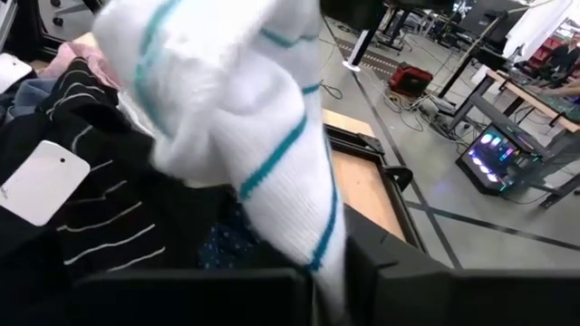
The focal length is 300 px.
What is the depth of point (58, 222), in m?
0.20
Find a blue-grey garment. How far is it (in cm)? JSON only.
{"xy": [34, 90], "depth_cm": 32.1}
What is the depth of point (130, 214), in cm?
24.5
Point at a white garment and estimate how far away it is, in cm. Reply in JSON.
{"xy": [214, 59], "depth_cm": 6.8}
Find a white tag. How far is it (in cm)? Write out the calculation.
Position in the image: (39, 186)
Edge pixels: (22, 165), (63, 201)
Span in pixels = sqrt((63 - 22)^2 + (201 - 165)^2) = 55 px
Actual span: about 3.3 cm
Depth = focal length * actual span / span in pixels = 300 * 3.3 / 55 = 18.0 cm
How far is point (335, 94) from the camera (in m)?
3.26
